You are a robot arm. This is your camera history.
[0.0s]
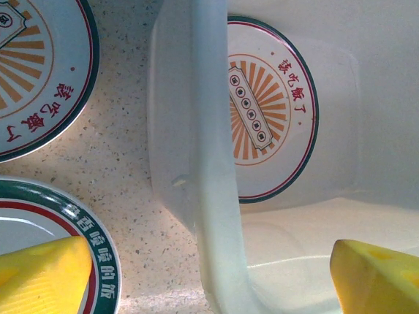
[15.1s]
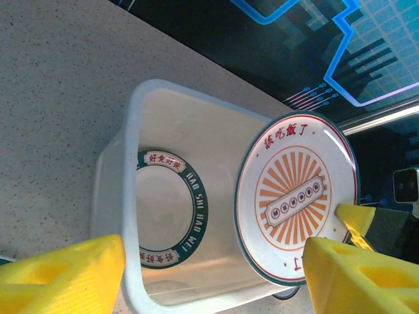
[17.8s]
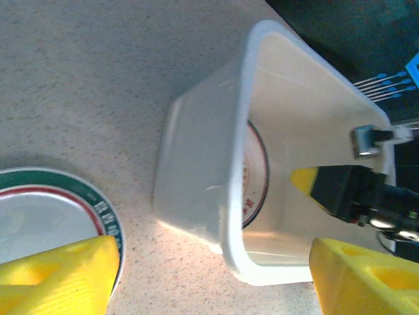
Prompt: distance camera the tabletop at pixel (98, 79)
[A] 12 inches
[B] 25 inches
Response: [A] 12 inches

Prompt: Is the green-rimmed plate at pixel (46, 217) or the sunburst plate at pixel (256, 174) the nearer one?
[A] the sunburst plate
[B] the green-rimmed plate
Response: [B] the green-rimmed plate

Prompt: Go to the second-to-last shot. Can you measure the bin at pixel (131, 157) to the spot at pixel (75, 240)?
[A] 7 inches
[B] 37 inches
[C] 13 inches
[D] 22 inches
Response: [A] 7 inches

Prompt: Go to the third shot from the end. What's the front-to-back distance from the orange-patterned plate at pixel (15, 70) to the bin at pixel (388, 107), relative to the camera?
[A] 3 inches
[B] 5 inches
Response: [B] 5 inches

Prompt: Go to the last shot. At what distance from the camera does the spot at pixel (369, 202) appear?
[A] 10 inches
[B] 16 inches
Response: [A] 10 inches

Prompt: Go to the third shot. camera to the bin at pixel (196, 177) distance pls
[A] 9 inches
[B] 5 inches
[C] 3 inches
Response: [A] 9 inches

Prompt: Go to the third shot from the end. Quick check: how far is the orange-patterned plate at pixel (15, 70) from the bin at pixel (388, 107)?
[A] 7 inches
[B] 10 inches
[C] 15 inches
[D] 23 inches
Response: [C] 15 inches

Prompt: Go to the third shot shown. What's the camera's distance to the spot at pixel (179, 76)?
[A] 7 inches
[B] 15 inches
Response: [B] 15 inches

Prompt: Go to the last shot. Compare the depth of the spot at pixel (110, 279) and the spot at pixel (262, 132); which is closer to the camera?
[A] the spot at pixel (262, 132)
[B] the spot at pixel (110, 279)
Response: [B] the spot at pixel (110, 279)

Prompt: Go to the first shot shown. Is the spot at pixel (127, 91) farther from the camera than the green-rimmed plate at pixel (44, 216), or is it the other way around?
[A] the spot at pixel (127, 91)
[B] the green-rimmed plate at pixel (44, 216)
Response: [A] the spot at pixel (127, 91)

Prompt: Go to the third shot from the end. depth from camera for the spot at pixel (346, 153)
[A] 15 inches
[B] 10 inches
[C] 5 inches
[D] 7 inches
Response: [A] 15 inches

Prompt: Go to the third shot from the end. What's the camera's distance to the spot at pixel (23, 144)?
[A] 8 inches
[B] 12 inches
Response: [A] 8 inches

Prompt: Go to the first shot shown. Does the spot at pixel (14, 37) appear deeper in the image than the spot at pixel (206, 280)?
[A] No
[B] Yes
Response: [B] Yes

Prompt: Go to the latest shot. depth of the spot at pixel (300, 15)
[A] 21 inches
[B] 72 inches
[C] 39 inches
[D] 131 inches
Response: [A] 21 inches

